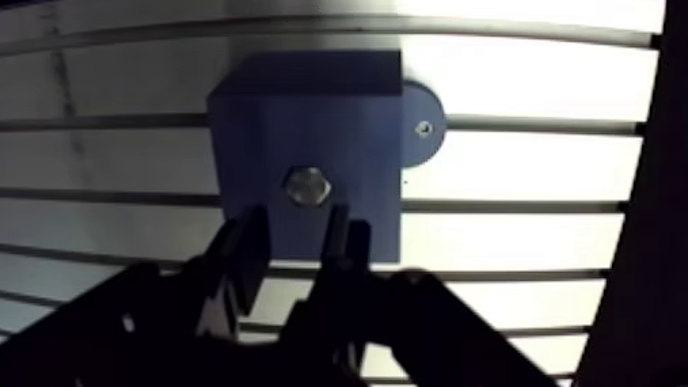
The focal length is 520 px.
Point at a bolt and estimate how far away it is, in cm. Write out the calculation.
Location: (307, 185)
Edge pixels: (284, 187), (330, 187)
Span in pixels = 330 - 284 = 46 px
Physical span ≈ 1.8 cm
Depth = focal length × physical span / span in pixels = 520 × 1.8 / 46 = 20.3 cm
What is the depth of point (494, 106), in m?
0.260
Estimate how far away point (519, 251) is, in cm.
30.2
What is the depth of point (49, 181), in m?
0.284
